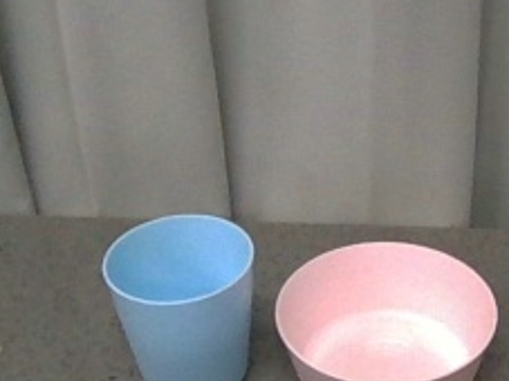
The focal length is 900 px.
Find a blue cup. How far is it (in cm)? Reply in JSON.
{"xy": [176, 270], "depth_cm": 49.8}
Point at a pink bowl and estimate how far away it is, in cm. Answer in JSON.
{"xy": [382, 321], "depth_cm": 54.1}
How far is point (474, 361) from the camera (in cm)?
45.2
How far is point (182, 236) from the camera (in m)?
0.495
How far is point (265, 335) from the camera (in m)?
0.536
